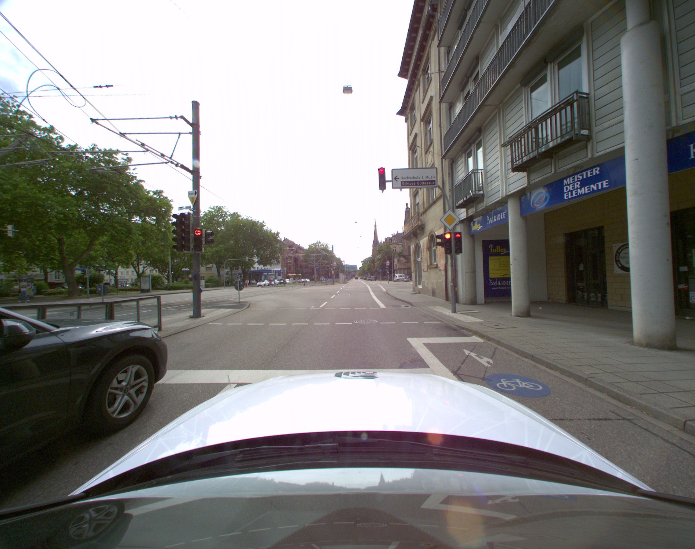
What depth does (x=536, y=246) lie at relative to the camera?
1215 centimetres

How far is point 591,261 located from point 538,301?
8.45ft

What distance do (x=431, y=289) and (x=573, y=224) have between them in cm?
777

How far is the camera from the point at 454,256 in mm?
12786

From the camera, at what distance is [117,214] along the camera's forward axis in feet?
93.2

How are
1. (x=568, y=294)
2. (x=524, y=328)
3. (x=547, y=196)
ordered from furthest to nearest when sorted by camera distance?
(x=568, y=294) > (x=547, y=196) > (x=524, y=328)

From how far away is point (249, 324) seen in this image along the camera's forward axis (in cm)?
812

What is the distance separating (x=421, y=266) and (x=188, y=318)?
47.4 ft

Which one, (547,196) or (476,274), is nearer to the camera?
(547,196)

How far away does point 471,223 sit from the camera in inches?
466

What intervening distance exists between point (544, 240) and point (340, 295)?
13.6 metres

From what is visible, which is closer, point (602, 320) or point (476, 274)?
point (602, 320)

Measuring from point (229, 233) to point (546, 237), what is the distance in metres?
70.2

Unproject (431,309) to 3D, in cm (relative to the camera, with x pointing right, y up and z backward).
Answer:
(338, -154, -1119)

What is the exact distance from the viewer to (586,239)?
12.1 metres

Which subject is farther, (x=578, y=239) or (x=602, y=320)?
(x=578, y=239)

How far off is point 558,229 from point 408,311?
24.9ft

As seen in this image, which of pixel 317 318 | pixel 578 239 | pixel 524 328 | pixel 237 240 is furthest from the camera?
pixel 237 240

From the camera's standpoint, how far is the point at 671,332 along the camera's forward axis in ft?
18.3

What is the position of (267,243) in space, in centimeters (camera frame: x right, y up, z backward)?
(-2566, 868, -7845)

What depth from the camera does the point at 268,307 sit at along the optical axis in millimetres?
12709

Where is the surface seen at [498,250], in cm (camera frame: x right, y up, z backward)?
(689, 104, -1225)

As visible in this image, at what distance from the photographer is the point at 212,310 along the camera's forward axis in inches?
460
